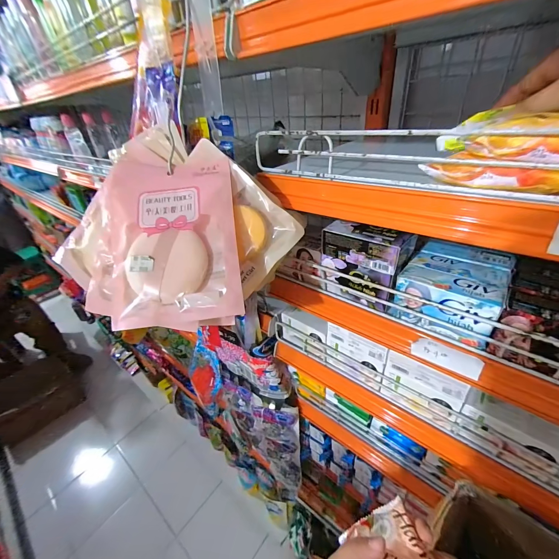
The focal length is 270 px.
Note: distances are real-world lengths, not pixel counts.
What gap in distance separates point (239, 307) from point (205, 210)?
0.10 m

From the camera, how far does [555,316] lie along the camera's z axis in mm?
226

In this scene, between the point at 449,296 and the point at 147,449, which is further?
the point at 147,449

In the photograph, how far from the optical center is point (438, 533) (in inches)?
11.66

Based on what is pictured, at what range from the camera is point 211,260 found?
26.7cm

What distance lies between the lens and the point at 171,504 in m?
1.35

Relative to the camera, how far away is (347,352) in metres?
0.41

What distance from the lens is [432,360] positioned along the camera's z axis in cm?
30.0

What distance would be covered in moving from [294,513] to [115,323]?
46.00 inches

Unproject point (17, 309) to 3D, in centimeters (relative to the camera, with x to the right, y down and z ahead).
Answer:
(-176.3, 19.9, 182.7)

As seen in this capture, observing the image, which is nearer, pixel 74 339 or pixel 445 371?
pixel 445 371

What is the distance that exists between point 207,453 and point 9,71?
5.785ft

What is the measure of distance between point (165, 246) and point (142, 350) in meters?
1.46

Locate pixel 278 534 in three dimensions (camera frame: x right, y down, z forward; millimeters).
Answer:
(-5, 1021, 1085)

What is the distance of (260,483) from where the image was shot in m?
1.12

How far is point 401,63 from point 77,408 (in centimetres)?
241.9

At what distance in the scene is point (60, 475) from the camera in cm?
141.8

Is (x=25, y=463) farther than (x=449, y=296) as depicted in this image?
Yes

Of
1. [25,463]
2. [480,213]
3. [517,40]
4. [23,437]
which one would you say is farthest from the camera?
[23,437]

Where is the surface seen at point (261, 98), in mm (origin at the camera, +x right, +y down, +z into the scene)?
(-47, -483, 722)

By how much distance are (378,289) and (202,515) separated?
1.39 meters

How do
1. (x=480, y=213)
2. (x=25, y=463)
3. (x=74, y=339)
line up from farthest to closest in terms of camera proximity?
1. (x=74, y=339)
2. (x=25, y=463)
3. (x=480, y=213)

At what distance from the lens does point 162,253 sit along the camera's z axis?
10.18 inches
